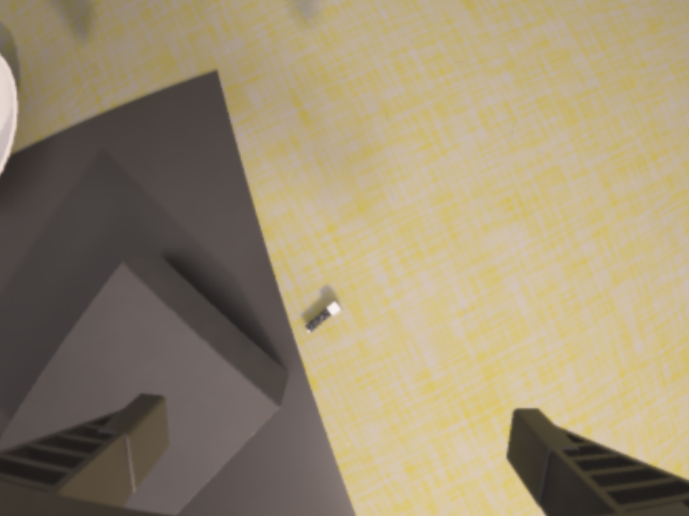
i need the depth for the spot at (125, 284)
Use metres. 0.232m.
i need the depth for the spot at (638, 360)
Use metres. 0.304m.
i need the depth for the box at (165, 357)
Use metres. 0.235m.
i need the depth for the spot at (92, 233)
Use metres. 0.287m.
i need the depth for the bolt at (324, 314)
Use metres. 0.289m.
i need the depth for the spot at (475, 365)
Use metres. 0.301m.
